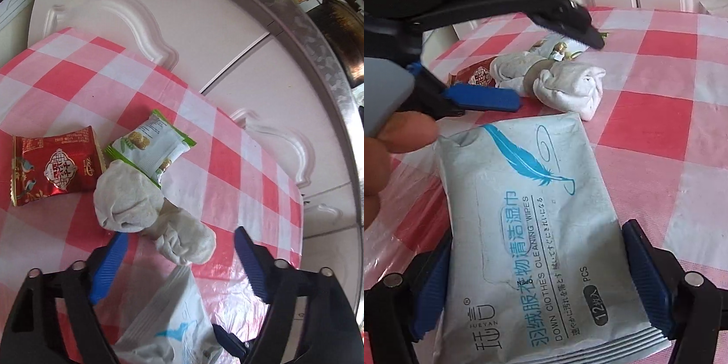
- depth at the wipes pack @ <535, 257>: 11 cm
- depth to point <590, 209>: 12 cm
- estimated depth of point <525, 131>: 14 cm
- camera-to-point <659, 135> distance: 16 cm
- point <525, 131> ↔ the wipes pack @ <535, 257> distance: 7 cm
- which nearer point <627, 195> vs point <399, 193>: point <627, 195>
